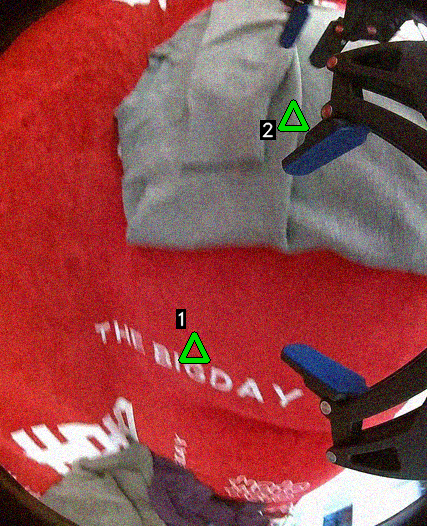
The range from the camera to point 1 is 8.9 in.
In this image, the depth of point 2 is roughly 5.3 in.
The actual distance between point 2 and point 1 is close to 10.4 in.
